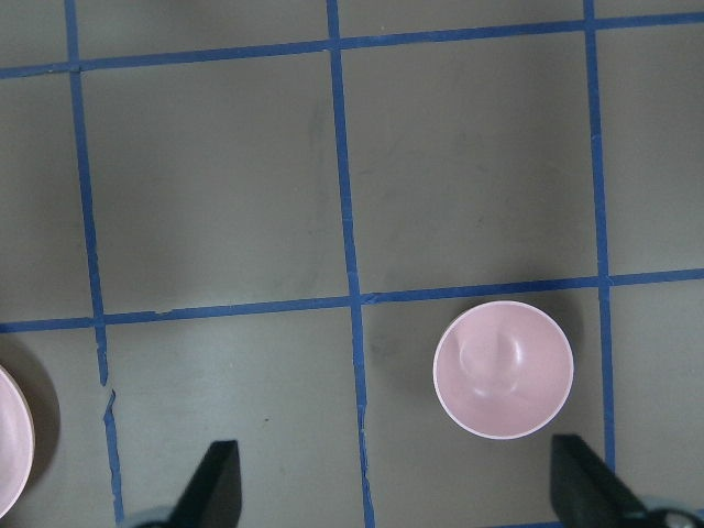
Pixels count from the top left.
> Tell me the distance between the camera and point x=586, y=70.
46.9 cm
> How far apart are point x=597, y=386 and point x=605, y=102 in real space, point to point?
26.7 cm
> What distance separates point x=605, y=102 from the camera?
47.0 cm
> So how far away from us is point x=29, y=323 in this picture?
48.3 cm
> I'd like the distance from the camera to point x=413, y=119.
47.2 cm
